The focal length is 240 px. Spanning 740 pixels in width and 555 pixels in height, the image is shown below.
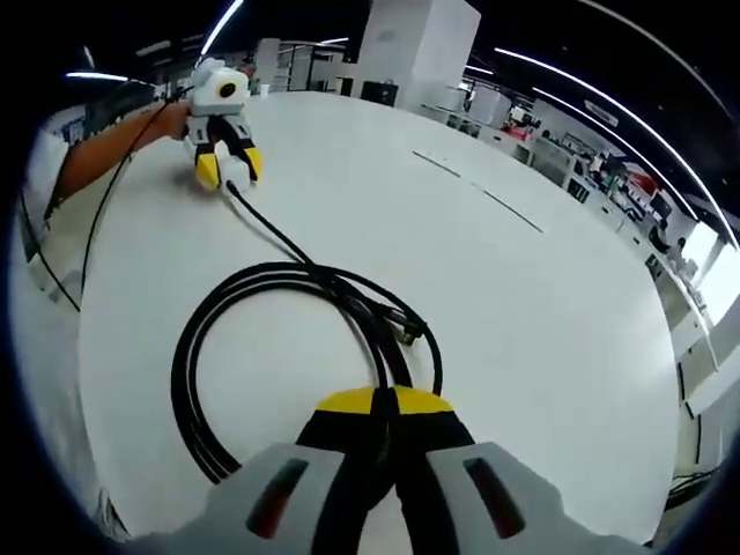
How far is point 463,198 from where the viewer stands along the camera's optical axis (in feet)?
1.104

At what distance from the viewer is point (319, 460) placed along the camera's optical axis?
0.053m

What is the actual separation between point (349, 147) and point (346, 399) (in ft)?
1.448

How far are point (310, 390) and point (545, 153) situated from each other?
2163mm

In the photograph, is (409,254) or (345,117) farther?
(345,117)

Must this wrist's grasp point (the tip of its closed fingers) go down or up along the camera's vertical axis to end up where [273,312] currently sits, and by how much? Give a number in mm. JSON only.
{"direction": "up", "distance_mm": 35}

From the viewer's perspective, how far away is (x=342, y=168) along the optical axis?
327mm

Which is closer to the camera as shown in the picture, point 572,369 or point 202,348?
point 202,348

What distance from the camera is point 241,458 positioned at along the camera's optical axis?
83 millimetres

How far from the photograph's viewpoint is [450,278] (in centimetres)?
20.6

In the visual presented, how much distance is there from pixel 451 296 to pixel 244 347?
15.5 cm

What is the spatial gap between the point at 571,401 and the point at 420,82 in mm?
3240

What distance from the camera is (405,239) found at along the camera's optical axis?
231 mm

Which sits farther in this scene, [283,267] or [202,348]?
[283,267]

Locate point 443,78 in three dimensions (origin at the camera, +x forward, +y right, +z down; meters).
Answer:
(2.275, 0.779, -2.657)

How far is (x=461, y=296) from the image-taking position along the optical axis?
19.3cm

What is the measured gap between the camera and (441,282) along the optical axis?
20.0cm

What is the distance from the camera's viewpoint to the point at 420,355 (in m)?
0.152

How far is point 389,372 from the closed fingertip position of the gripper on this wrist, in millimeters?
15

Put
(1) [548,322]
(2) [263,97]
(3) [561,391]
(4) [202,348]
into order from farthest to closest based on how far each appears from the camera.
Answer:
(2) [263,97] → (1) [548,322] → (3) [561,391] → (4) [202,348]

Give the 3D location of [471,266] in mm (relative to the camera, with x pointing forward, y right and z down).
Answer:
(224, 84, -15)

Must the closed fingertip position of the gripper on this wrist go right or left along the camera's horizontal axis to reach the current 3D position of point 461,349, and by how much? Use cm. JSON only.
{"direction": "right", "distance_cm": 4.3}

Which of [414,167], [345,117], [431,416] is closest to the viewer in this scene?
[431,416]

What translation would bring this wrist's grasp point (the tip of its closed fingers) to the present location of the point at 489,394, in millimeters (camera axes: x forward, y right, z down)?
(9, 58, 18)

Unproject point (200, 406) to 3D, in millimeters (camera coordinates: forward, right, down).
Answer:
(95, -103, 70)

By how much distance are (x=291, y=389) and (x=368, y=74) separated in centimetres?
365.3

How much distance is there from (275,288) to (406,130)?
27.24 inches
